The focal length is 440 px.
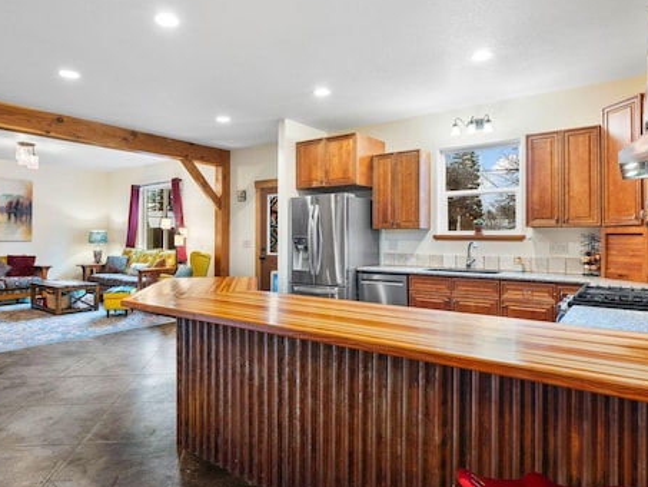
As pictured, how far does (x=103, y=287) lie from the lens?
7796 mm

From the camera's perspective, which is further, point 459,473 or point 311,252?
point 311,252

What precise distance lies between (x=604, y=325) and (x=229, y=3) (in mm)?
2735

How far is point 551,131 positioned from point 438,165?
3.89 feet

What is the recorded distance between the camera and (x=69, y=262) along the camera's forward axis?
8884 mm

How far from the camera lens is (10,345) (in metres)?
4.57

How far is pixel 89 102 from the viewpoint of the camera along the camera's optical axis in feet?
14.9

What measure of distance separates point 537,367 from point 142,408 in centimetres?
279

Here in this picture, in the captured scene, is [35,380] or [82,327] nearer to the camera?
[35,380]

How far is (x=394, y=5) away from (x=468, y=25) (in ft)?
1.96

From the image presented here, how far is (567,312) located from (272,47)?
2731 mm

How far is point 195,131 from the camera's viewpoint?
5858 millimetres

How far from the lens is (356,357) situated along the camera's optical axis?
69.7 inches

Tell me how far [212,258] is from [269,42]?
475 centimetres

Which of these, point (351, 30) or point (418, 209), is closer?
point (351, 30)

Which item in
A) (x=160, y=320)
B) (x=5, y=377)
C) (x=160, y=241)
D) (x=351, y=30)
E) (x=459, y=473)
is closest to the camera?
(x=459, y=473)

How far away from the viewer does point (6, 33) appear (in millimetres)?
2967

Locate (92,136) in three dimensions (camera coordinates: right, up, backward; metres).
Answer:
(-2.91, 1.34, -5.30)

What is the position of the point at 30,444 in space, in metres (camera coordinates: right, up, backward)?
(-1.72, -1.18, -2.48)

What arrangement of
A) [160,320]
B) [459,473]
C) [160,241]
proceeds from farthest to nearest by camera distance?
[160,241] → [160,320] → [459,473]

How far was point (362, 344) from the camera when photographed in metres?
1.42

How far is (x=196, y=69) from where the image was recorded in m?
3.72

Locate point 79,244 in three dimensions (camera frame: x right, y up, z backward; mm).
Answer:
(-5256, -13, -9080)
